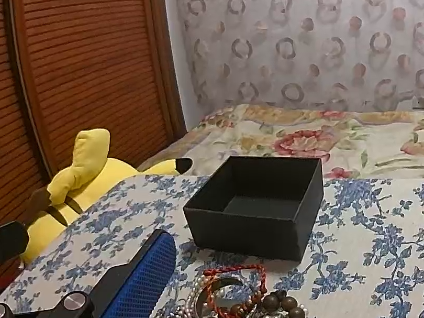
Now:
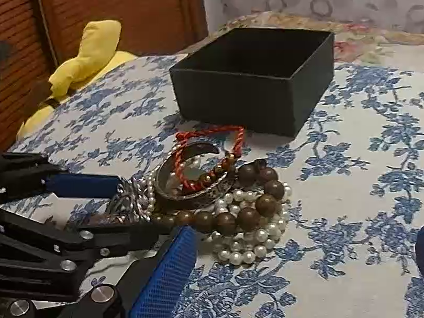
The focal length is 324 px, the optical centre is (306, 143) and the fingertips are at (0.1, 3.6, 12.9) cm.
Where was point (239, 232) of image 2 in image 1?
out of view
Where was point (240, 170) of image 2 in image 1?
[264, 300]
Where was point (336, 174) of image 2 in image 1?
[340, 290]
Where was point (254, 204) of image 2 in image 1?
out of view
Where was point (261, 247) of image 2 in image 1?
out of view
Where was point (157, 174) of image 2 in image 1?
[194, 306]
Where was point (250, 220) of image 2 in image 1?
out of view
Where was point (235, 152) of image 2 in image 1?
[262, 289]
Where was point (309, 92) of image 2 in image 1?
[307, 219]
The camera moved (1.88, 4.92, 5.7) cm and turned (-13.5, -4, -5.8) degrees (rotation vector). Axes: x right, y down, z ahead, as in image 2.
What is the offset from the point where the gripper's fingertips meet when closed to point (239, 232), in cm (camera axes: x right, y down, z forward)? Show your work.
In image 1: out of view, so can't triangulate
Depth by eye ≈ 18.8 cm
Right of the camera ≈ -4.0 cm
Down from the camera ≈ 5.4 cm
From the fingertips = (right, down, depth) - fingertips = (-4.0, 5.4, 18.8) - (0.1, 3.6, 12.9) = (-4.1, 1.8, 5.9) cm
Between the fingers? no
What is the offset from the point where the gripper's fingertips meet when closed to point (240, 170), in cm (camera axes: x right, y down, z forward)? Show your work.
In image 1: (264, 300)
Lens distortion: too large to triangulate
Depth by eye ≈ 21.5 cm
Right of the camera = (x - centre x) × depth / focal length = (240 - 306) × 21.5 / 324 = -4.4 cm
Down from the camera = (y - centre y) × depth / focal length = (170 - 143) × 21.5 / 324 = 1.8 cm
From the fingertips = (right, down, depth) - fingertips = (-4.4, 1.8, 21.5) - (0.1, 3.6, 12.9) = (-4.5, -1.8, 8.6) cm
Between the fingers? no
